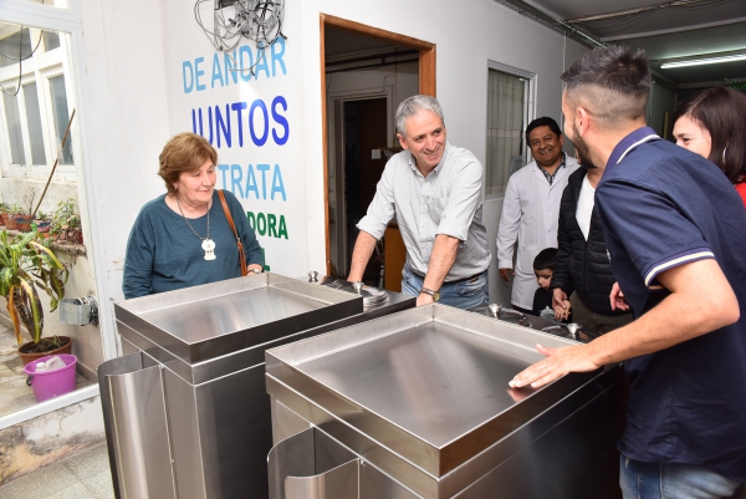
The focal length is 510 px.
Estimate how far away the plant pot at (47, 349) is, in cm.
276.2
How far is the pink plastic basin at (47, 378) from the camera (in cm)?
262.1
